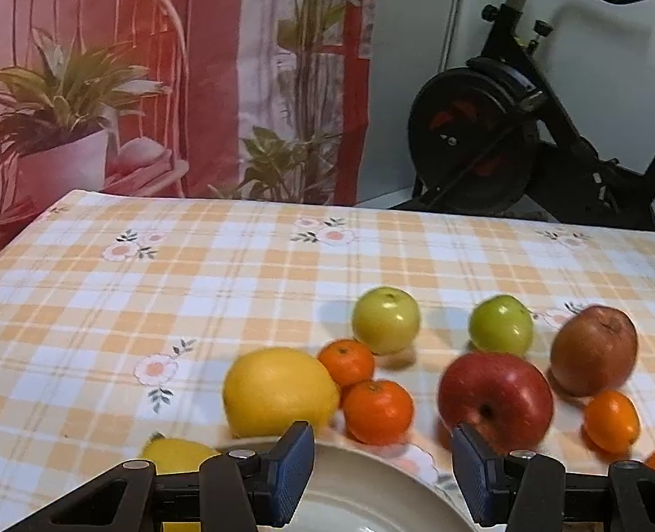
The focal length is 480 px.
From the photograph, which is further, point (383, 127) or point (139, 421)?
point (383, 127)

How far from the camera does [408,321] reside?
0.316m

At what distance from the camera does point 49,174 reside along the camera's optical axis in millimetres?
566

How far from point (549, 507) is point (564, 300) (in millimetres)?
369

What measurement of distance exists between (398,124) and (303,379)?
1511mm

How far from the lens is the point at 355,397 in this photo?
261mm

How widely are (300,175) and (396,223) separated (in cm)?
52.5

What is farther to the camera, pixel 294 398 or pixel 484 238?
pixel 484 238

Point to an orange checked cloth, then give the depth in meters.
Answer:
[133,302], 0.377 meters

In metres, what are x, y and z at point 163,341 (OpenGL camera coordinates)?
(-0.121, -0.053, -0.338)

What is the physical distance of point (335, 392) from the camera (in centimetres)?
26.1

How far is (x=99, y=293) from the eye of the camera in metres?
0.386

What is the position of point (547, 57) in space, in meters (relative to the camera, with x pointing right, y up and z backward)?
(0.702, 0.714, -1.378)

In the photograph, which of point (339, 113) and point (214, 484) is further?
point (339, 113)

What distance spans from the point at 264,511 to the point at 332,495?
0.147 m

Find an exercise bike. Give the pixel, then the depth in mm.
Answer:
(553, 127), 1193 mm

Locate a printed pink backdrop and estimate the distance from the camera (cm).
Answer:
(68, 43), 51.3 cm

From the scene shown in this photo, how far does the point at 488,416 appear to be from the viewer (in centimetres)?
24.0

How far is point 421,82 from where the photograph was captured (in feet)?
5.256

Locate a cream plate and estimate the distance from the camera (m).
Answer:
(392,502), 0.217 m

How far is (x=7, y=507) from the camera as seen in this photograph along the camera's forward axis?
208 mm
